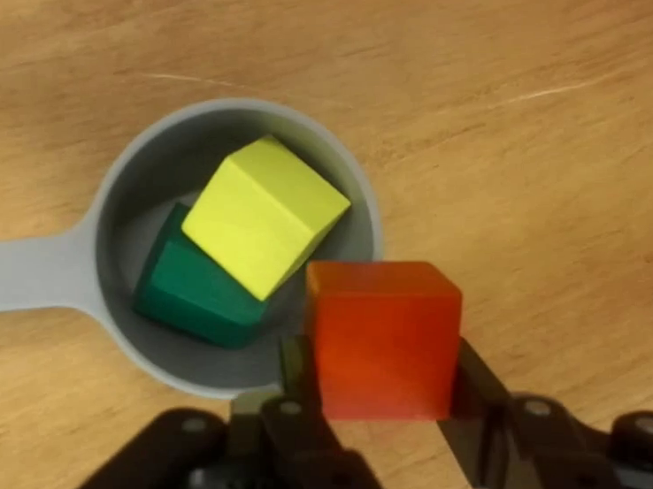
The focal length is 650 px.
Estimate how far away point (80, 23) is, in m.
0.219
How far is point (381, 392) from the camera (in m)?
0.151
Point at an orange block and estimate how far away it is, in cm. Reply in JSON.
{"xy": [389, 354], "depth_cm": 14.8}
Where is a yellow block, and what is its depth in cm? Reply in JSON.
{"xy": [265, 216], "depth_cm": 18.6}
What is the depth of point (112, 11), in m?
0.220
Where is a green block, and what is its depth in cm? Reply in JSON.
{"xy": [195, 286], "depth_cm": 20.2}
